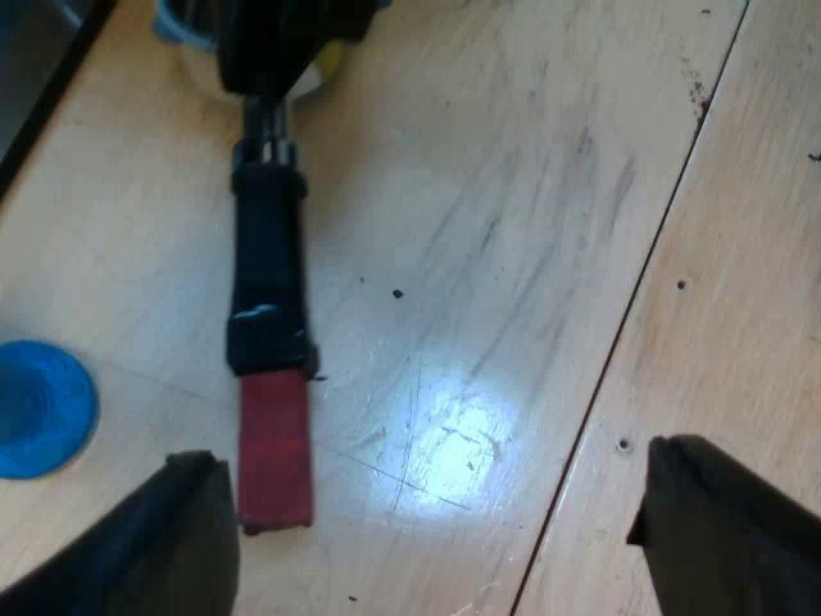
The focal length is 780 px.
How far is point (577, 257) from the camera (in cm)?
31.9
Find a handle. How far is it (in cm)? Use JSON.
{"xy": [270, 276], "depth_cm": 25.0}
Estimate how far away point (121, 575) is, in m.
0.083
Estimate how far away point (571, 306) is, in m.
0.314
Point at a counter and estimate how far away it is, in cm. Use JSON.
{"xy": [515, 193], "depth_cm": 32.5}
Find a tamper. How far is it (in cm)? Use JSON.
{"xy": [37, 408], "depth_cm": 27.0}
